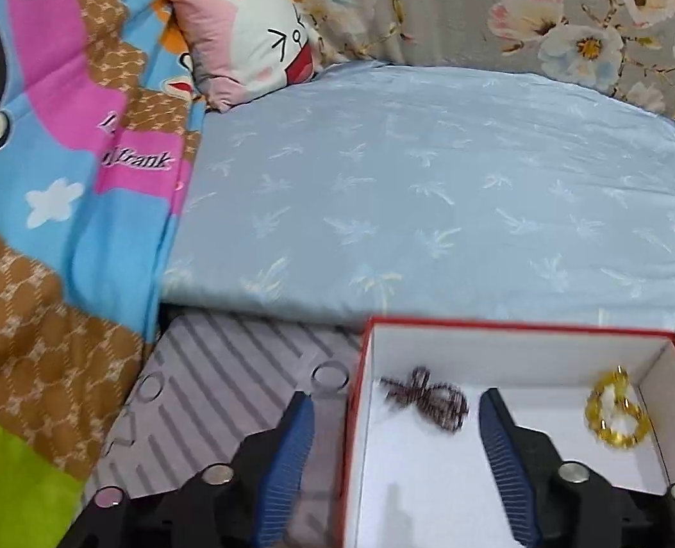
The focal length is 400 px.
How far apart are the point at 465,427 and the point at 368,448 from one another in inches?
2.63

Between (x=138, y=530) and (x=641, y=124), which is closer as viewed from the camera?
(x=138, y=530)

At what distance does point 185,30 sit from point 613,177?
0.790 metres

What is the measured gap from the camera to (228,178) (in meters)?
0.450

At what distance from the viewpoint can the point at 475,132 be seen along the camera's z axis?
561 millimetres

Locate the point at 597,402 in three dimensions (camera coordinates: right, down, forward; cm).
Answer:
(18.7, 9.3, 23.0)

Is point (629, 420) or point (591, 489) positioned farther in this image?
point (629, 420)

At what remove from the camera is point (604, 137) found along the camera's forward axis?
0.610 meters

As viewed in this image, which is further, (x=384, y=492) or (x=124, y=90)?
(x=124, y=90)

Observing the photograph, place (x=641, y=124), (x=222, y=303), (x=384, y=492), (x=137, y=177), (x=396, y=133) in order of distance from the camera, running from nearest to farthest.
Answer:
(x=384, y=492) < (x=222, y=303) < (x=137, y=177) < (x=396, y=133) < (x=641, y=124)

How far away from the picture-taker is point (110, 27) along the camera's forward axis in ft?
1.338

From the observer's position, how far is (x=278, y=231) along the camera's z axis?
35.8 centimetres

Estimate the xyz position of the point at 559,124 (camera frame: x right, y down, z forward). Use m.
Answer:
(0.418, -0.300, 0.637)

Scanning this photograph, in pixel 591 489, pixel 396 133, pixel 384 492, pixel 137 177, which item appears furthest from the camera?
pixel 396 133

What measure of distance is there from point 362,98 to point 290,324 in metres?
0.539

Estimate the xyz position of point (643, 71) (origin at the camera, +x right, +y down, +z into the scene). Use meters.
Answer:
(0.747, -0.540, 0.678)

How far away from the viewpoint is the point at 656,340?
0.691ft

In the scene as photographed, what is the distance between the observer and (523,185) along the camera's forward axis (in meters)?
0.429

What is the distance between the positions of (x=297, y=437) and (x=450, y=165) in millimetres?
433

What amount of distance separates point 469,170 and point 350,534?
41.9 centimetres

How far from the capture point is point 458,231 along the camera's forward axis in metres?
0.354

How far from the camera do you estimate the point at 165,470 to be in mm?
221

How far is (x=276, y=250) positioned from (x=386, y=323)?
13.9 centimetres
